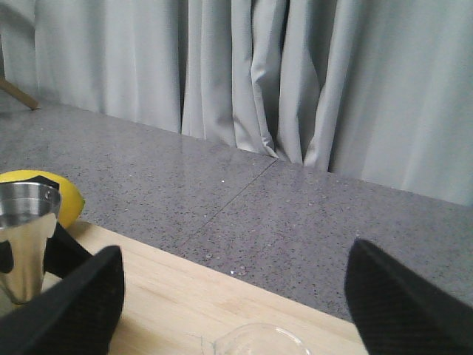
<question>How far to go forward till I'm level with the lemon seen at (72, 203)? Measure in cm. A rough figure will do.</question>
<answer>21 centimetres</answer>
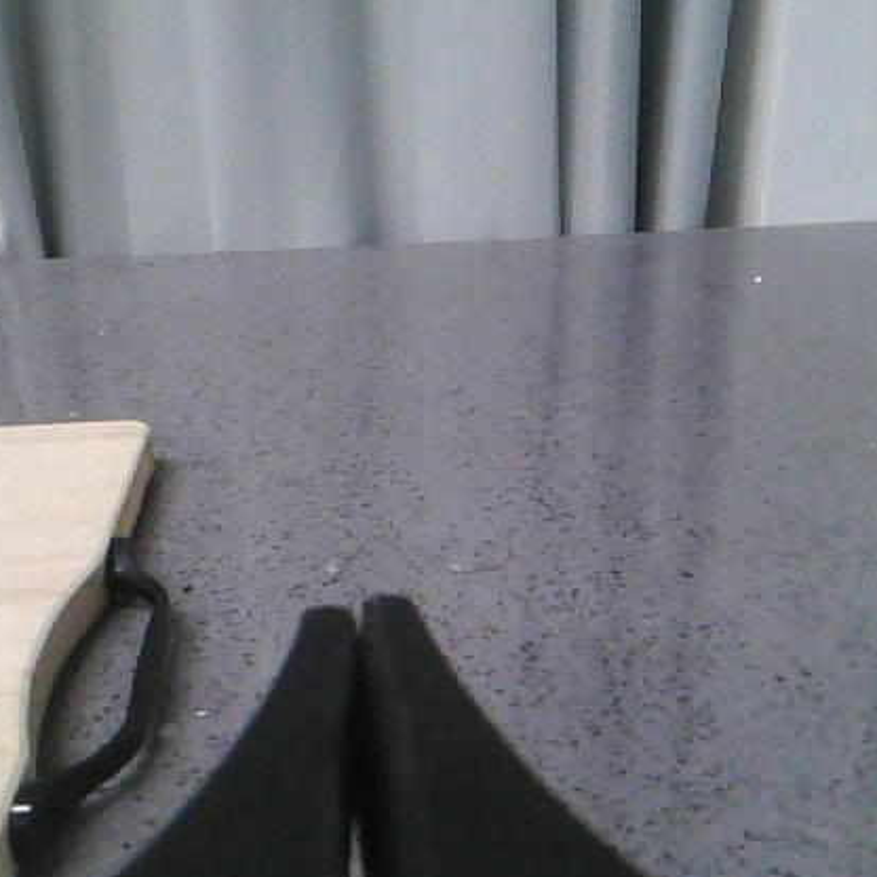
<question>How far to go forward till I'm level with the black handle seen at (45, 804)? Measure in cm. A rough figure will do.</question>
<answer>7 centimetres</answer>
